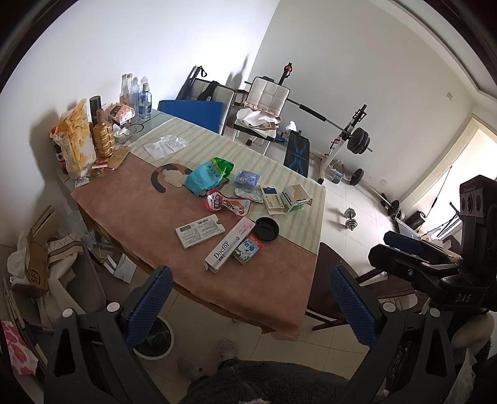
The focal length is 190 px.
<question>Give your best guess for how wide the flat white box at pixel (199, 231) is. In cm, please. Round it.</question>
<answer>7 cm</answer>
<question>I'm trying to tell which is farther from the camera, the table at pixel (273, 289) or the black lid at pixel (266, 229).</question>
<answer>The black lid</answer>
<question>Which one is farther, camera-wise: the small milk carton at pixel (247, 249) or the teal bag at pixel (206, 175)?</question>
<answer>The teal bag</answer>
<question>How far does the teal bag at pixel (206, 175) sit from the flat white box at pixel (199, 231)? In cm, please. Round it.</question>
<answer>22 cm</answer>
